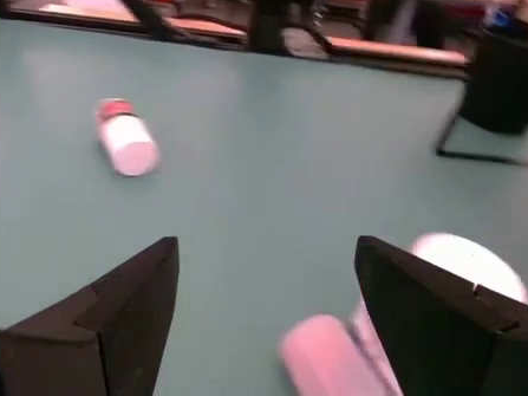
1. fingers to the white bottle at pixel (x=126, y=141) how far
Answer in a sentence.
Right now, the white bottle at pixel (x=126, y=141) is 196 mm from the gripper tips.
